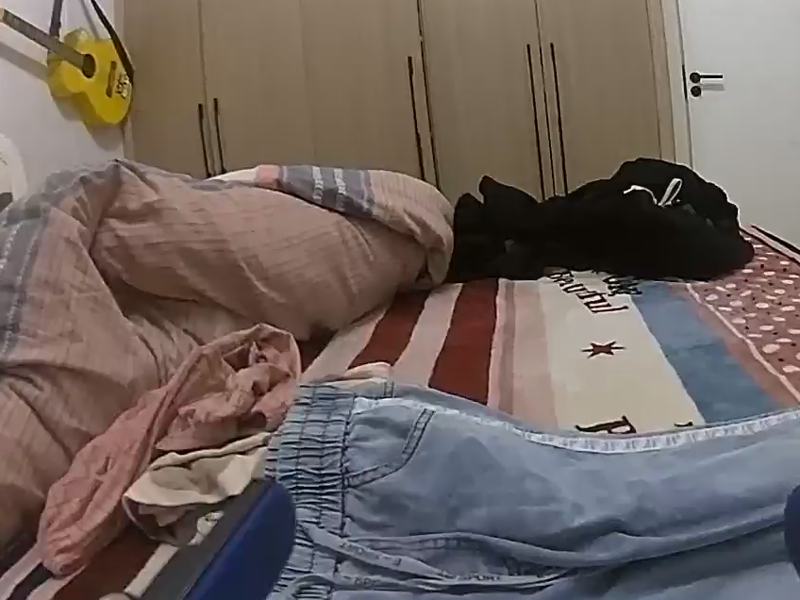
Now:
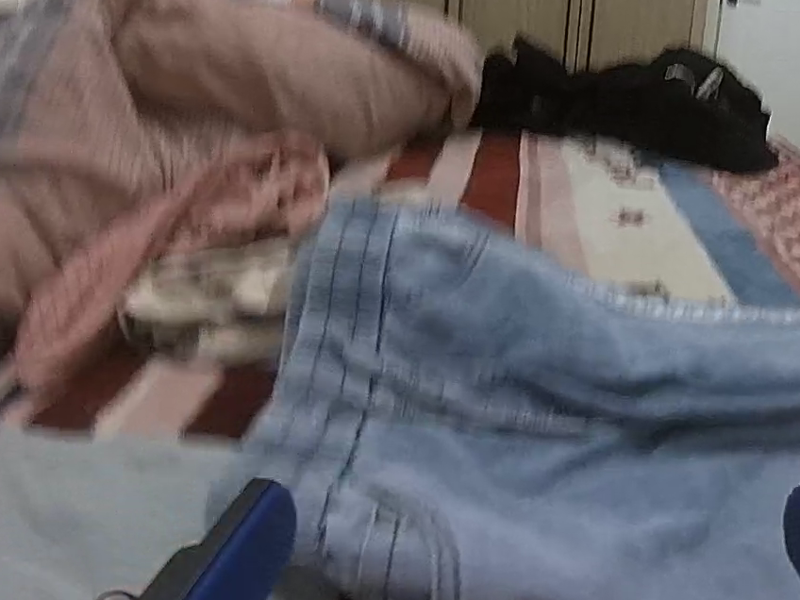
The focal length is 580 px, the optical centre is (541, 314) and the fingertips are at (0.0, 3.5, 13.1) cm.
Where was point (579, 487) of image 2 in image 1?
out of view
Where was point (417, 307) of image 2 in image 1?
[373, 484]
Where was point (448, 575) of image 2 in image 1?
out of view
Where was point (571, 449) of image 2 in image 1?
out of view
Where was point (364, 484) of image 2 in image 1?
out of view
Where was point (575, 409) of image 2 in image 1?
[528, 562]
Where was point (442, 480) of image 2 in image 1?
out of view
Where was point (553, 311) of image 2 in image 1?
[497, 475]
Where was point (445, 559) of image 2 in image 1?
out of view
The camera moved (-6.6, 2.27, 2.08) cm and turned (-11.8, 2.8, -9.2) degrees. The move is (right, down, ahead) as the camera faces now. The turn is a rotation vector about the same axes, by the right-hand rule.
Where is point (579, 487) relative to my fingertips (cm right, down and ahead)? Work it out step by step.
Match in image 1: out of view, so can't triangulate
Estimated depth: about 30.8 cm
Right of the camera: about 2.1 cm
Down from the camera: about 9.5 cm
Offset = (right, down, depth) - fingertips = (2.1, 9.5, 30.8) - (0.0, 3.5, 13.1) = (2.1, 6.0, 17.7) cm
Is that point where the fingertips would close? no
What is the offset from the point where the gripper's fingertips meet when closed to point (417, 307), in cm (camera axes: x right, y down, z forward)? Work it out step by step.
Match in image 1: (373, 484)
Lens distortion: too large to triangulate
Estimated depth: about 35.7 cm
Right of the camera: about -7.8 cm
Down from the camera: about -0.5 cm
Offset = (right, down, depth) - fingertips = (-7.8, -0.5, 35.7) - (0.0, 3.5, 13.1) = (-7.8, -4.0, 22.6) cm
Is that point where the fingertips would close? no
